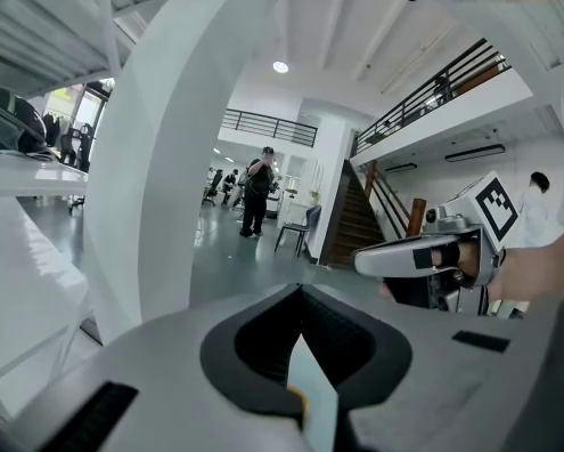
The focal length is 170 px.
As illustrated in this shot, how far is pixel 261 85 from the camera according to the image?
4491 mm

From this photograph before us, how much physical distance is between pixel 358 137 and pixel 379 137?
1.32 m

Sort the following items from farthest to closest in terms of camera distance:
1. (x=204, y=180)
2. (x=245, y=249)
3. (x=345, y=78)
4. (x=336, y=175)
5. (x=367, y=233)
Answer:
1. (x=345, y=78)
2. (x=367, y=233)
3. (x=245, y=249)
4. (x=336, y=175)
5. (x=204, y=180)

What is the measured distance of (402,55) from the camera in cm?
259.3

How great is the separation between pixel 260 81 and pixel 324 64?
218.3 centimetres

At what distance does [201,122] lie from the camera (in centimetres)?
37.5

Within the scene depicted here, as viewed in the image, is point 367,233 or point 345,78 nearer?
point 367,233

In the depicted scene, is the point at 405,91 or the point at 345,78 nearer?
the point at 405,91

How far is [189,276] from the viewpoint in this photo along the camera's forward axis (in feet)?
1.87

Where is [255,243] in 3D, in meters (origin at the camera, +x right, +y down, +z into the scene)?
(-0.409, 0.278, 2.705)

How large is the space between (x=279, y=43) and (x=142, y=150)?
625.0 cm

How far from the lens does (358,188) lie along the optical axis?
3.83 m

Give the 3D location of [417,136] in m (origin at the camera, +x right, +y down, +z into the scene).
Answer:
(2.364, -1.511, 2.211)

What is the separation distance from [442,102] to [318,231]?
3.15 metres

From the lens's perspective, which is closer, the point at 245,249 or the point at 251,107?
the point at 245,249

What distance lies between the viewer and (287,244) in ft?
9.74

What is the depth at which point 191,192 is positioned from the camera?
452 millimetres

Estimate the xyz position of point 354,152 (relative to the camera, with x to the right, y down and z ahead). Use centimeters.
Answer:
(243.6, -243.9, 509.4)

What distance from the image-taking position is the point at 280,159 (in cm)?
525.0

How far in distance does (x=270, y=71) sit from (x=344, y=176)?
16.453 ft

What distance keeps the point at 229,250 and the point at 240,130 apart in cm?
441.7

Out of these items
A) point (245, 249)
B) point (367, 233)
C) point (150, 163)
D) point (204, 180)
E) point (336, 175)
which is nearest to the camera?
point (150, 163)

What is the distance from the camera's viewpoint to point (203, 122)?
0.38 metres
